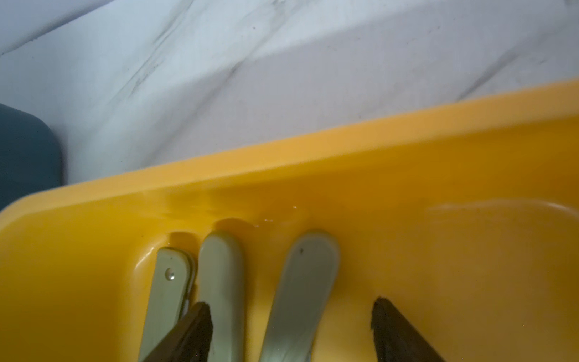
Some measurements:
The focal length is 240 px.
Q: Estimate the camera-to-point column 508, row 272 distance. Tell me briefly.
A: Roughly 8.7 centimetres.
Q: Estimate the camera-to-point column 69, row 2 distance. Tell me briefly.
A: Roughly 19.8 centimetres.
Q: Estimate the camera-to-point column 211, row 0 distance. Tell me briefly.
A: Roughly 15.0 centimetres.
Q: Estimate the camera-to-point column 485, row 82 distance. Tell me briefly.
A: Roughly 9.7 centimetres.
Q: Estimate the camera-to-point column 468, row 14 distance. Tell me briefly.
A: Roughly 10.2 centimetres.
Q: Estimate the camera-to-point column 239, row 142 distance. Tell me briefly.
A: Roughly 13.2 centimetres.
